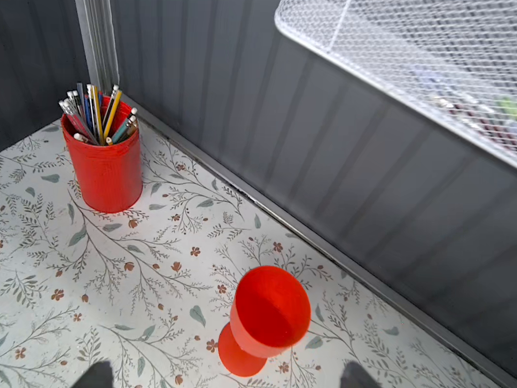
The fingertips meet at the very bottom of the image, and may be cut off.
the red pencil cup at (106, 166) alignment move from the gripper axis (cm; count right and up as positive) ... [-17, -10]
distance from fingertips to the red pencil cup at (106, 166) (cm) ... 43
